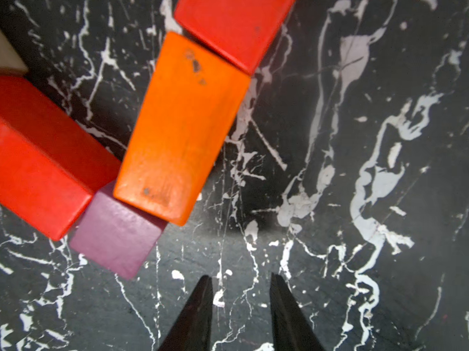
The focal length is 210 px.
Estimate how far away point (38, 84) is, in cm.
9.7
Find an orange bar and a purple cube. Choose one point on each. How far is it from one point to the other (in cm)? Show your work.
Orange bar: at (178, 128), depth ~ 7.3 cm
Purple cube: at (117, 236), depth ~ 8.5 cm
Offset in the image plane ~ 4.8 cm
Depth offset = 8.5 - 7.3 = 1.2 cm
Straight-line distance = sqrt(offset in the image plane**2 + depth offset**2) = sqrt(4.8**2 + 1.2**2) = 4.9 cm
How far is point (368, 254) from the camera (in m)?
0.12
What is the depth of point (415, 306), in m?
0.14
